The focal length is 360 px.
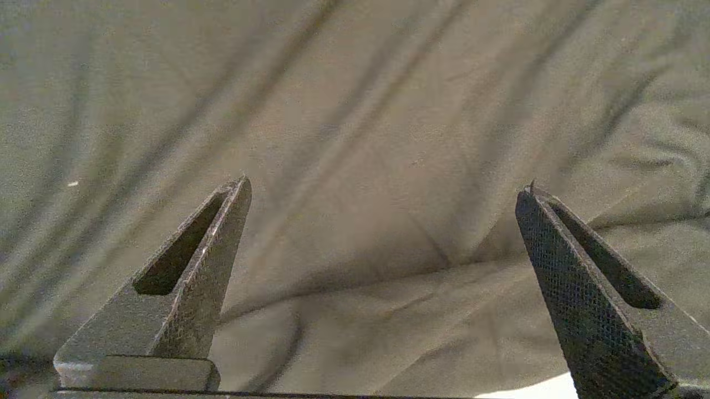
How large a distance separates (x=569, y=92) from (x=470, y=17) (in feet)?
0.26

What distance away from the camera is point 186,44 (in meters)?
0.18

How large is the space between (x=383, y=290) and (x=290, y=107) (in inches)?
4.69

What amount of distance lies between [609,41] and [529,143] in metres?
0.09

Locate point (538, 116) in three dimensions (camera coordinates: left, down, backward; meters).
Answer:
(-0.114, -0.056, -0.223)

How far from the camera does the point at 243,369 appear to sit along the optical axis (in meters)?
0.21

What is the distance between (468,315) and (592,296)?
0.508ft

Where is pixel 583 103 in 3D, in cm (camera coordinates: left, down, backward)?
(-14.5, -6.5, -22.8)

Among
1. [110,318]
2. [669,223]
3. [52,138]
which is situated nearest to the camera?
[110,318]

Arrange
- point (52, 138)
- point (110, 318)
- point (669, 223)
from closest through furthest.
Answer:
point (110, 318) → point (52, 138) → point (669, 223)

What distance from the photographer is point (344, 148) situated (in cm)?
20.1

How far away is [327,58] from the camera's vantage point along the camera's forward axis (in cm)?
19.3

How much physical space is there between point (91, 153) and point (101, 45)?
0.170ft

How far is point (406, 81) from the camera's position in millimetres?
205

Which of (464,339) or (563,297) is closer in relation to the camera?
(563,297)

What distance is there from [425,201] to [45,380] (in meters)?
0.22

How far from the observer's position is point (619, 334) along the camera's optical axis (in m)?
0.07

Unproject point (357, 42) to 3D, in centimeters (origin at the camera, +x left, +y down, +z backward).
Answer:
(-0.1, -8.9, -19.6)

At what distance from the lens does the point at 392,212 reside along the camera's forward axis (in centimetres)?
21.6

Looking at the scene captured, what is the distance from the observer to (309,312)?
0.697 feet

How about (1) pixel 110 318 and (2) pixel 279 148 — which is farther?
(2) pixel 279 148

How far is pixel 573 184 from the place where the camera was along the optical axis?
0.23 meters

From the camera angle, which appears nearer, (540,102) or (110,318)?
(110,318)
